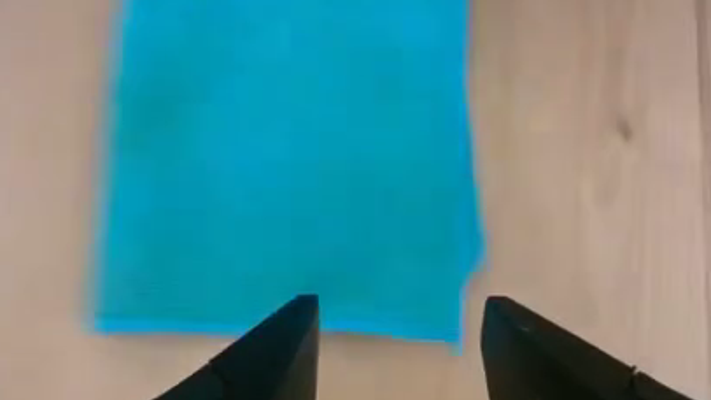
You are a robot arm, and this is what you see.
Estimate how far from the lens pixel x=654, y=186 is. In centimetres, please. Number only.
21.7
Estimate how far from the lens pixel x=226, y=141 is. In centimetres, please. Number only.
22.2
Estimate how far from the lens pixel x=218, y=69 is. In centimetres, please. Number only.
23.1
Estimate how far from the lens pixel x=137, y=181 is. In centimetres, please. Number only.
21.7
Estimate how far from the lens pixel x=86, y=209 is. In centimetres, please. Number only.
21.4
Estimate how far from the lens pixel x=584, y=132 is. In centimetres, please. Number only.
22.4
